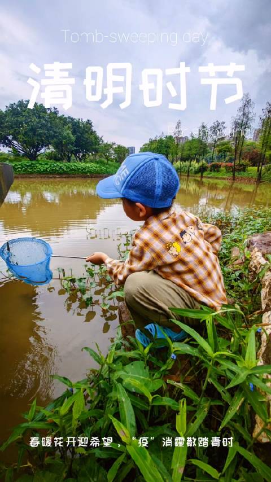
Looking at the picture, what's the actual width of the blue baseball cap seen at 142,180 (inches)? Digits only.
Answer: 5.8
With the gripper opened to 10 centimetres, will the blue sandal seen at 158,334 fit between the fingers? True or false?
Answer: True
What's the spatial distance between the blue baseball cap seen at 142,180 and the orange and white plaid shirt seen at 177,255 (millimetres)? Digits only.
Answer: 224
